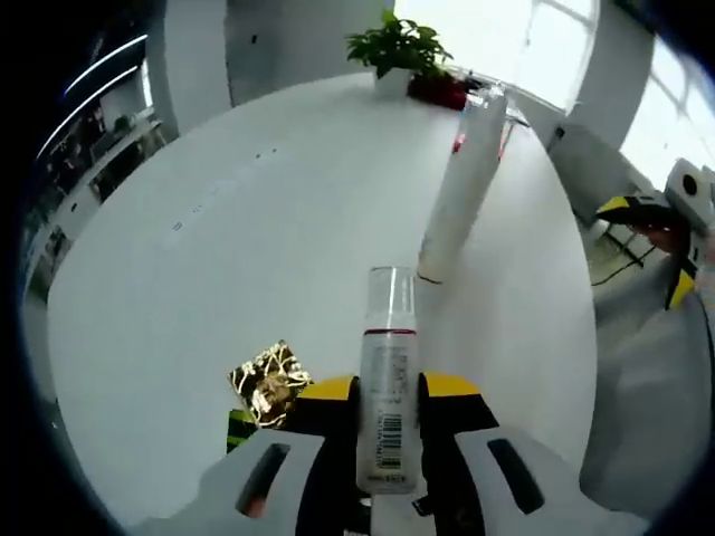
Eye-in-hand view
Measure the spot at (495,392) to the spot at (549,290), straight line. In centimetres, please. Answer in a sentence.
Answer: The distance is about 15.7 centimeters.
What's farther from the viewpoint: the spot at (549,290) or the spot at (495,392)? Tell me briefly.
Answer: The spot at (549,290).
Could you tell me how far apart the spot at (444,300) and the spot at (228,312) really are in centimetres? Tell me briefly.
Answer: Close to 21.1 centimeters.
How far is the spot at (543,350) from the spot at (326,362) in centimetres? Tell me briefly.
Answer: 21.7 centimeters or so.
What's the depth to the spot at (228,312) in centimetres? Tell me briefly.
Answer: About 19.2 centimeters.
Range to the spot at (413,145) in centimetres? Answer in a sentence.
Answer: It's 42.2 centimeters away.
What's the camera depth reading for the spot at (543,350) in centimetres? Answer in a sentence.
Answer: I'd estimate 19.9 centimeters.
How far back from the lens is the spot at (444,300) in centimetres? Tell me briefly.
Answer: Approximately 22.4 centimeters.
